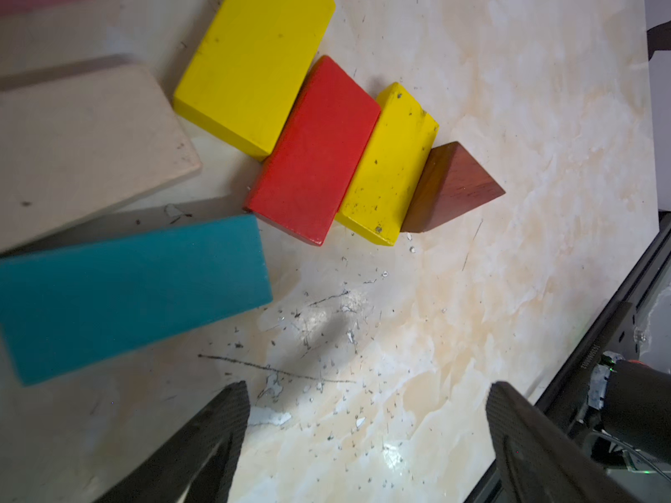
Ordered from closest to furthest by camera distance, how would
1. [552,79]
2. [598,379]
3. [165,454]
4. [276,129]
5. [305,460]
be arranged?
[165,454], [276,129], [305,460], [552,79], [598,379]

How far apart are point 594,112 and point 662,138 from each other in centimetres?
26.7

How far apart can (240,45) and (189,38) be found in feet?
0.064

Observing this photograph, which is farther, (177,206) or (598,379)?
(598,379)

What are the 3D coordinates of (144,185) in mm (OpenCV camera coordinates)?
(-52, -17, 83)

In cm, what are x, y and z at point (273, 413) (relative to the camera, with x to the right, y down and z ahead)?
(-2.4, 6.1, 11.9)

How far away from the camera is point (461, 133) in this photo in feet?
0.518

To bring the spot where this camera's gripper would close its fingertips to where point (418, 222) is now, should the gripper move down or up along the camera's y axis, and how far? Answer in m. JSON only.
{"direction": "up", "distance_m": 0.059}

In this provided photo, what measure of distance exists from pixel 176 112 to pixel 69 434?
9.5cm

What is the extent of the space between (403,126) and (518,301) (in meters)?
0.154

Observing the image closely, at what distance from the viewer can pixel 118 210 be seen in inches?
3.62

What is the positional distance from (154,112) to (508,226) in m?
0.200

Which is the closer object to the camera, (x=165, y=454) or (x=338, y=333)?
(x=165, y=454)

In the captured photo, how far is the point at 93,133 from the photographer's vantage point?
0.076 meters

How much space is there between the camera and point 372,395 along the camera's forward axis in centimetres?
14.1

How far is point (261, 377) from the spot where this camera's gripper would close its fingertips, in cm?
4.3

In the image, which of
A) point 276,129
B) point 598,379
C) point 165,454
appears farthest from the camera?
point 598,379

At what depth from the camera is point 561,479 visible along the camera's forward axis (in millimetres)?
59

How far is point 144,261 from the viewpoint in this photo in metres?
0.084

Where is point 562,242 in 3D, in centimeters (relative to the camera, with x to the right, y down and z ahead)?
(19.4, -0.7, 22.0)

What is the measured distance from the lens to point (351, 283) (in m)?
0.131

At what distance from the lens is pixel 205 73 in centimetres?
8.5

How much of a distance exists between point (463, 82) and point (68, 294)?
19.3 centimetres

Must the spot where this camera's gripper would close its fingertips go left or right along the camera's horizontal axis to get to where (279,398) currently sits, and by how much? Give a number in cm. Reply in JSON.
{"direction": "left", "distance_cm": 3.2}

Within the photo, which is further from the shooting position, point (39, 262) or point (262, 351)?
point (262, 351)

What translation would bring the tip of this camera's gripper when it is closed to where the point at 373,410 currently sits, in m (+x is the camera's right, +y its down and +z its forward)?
(0.010, 0.028, 0.046)

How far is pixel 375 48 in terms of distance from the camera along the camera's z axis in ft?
0.418
